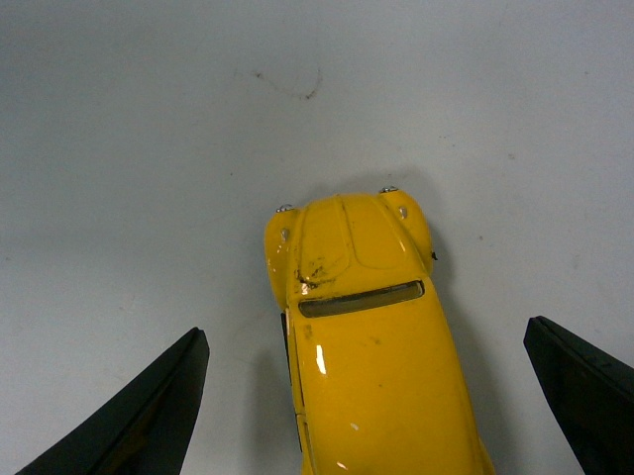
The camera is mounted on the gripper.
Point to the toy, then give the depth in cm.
column 371, row 335, 9.2 cm
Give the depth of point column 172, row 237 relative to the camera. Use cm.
13.4 cm
